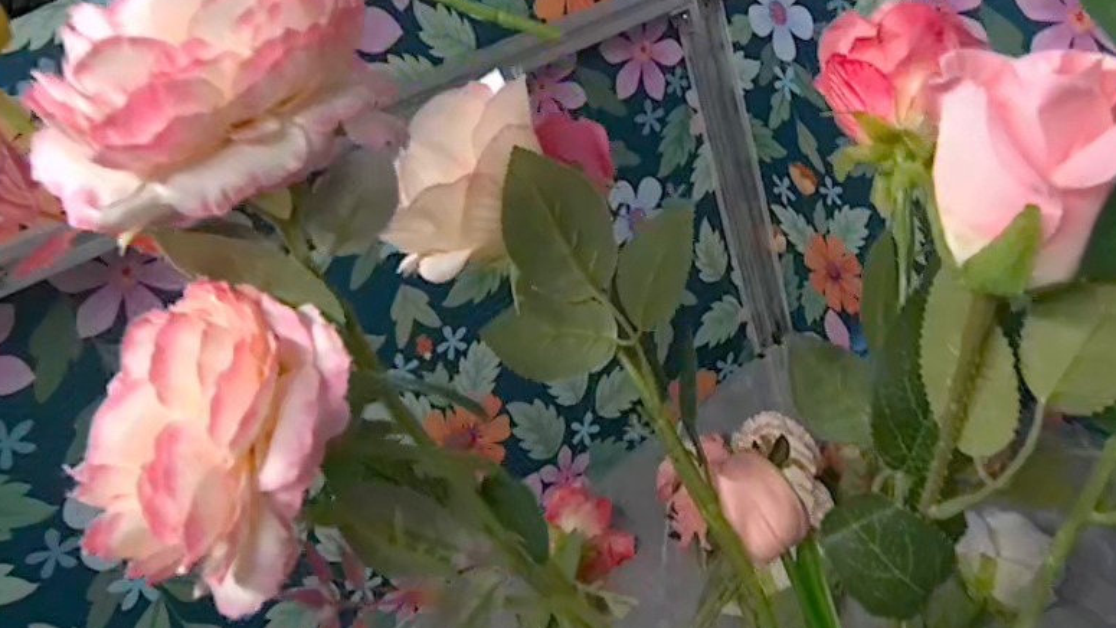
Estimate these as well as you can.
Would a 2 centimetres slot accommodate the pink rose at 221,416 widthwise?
no
